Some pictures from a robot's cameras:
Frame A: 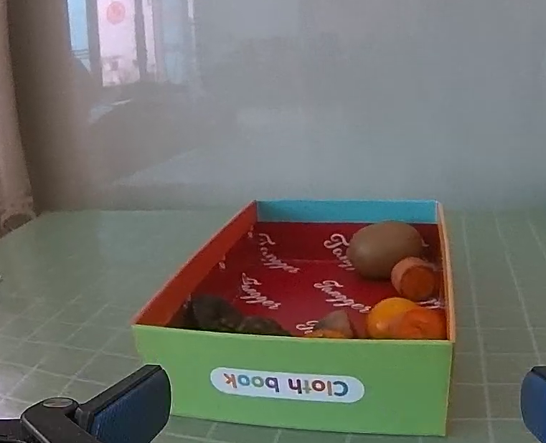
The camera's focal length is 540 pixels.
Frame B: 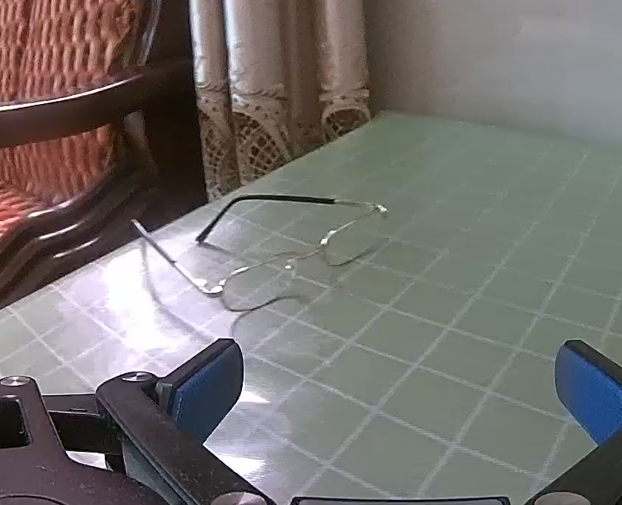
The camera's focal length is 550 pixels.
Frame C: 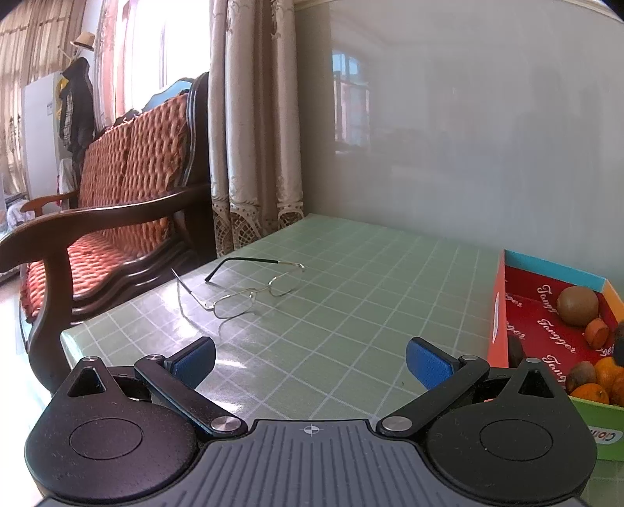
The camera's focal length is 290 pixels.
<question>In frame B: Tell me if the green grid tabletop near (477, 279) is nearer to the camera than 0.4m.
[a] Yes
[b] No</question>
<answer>a</answer>
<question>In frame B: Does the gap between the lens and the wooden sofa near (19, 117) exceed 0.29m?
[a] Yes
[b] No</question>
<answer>a</answer>
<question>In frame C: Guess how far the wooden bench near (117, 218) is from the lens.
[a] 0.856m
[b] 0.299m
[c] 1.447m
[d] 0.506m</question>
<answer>d</answer>
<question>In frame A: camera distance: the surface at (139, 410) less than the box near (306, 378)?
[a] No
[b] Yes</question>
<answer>b</answer>
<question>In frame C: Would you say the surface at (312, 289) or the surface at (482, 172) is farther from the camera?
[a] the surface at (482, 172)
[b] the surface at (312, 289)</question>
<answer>a</answer>
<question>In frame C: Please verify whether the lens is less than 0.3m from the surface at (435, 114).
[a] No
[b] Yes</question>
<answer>a</answer>
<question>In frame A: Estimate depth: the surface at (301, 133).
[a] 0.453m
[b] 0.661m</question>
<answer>b</answer>
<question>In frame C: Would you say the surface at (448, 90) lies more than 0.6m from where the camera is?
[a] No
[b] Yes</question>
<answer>a</answer>
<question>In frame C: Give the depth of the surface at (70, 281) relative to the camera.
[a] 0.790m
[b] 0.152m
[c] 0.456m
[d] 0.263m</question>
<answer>c</answer>
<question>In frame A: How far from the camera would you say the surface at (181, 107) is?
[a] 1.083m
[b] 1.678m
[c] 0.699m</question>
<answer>c</answer>
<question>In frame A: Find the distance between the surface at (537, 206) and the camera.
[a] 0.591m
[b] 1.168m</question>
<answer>a</answer>
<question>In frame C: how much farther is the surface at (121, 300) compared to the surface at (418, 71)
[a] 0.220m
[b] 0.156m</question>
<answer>b</answer>
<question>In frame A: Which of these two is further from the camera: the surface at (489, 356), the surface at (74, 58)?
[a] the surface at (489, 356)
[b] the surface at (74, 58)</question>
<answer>b</answer>
